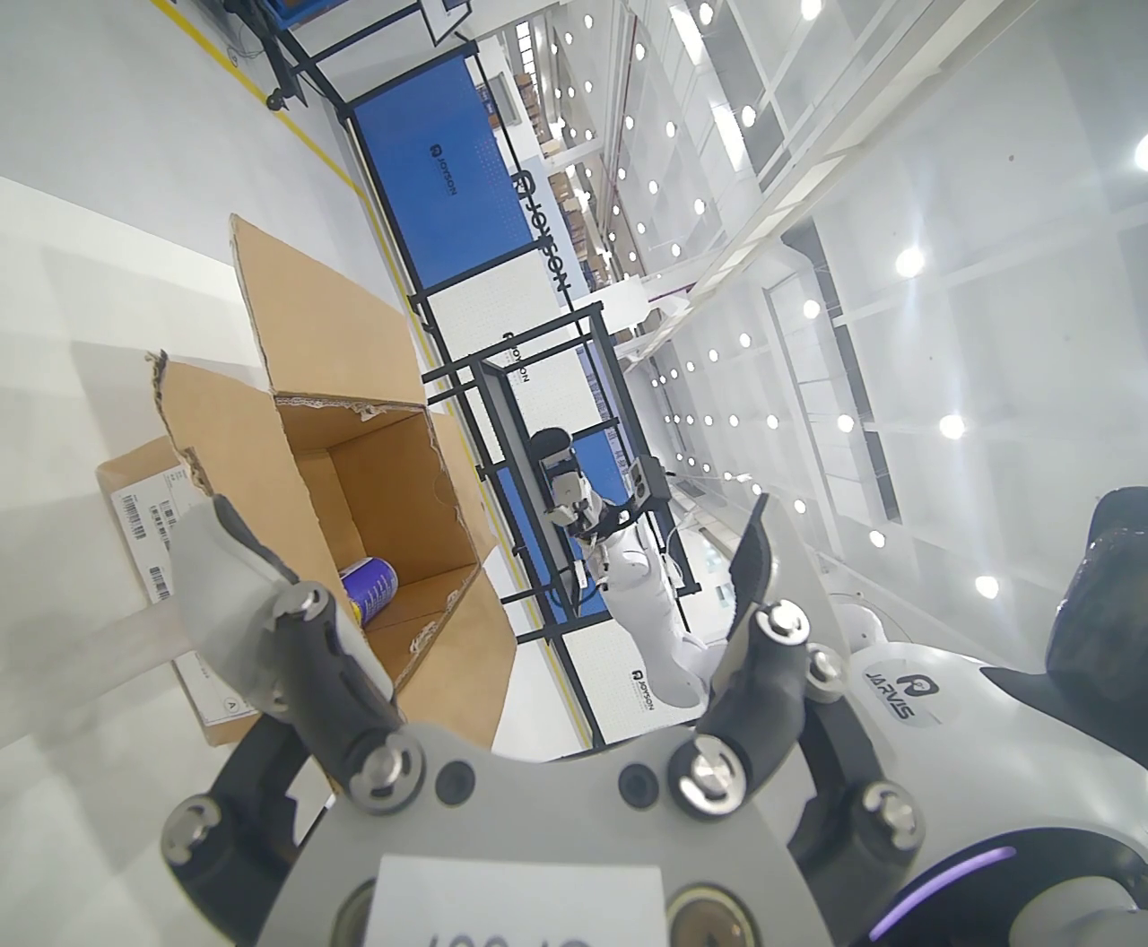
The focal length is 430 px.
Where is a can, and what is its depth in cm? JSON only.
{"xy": [369, 582], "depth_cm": 48.0}
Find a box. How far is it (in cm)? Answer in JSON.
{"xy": [360, 502], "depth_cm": 59.3}
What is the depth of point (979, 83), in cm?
272.0
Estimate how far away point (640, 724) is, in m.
3.582
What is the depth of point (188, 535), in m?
0.088
